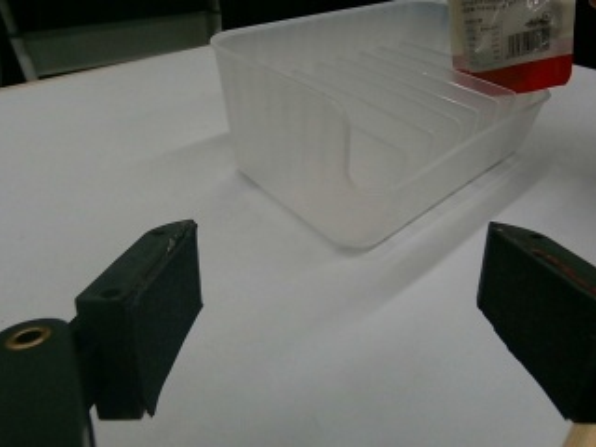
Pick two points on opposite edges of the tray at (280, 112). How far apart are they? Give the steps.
Actual size ~ 24.1 cm
Edges: (233, 150), (549, 93)
Apparent size = sqrt((549 - 233)**2 + (150 - 93)**2) = 321 px
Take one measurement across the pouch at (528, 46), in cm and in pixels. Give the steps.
Actual size ~ 8.6 cm
Edges: (451, 46), (572, 46)
Apparent size = 572 - 451 = 121 px
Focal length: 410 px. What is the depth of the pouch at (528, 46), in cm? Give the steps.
Depth = focal length * actual size / apparent size = 410 * 8.6 / 121 = 29.1 cm
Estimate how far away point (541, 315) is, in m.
0.081
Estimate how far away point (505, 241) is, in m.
0.090
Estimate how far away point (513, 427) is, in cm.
16.8
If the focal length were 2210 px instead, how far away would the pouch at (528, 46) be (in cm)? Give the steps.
Depth = focal length * actual size / apparent size = 2210 * 8.6 / 121 = 157.1 cm
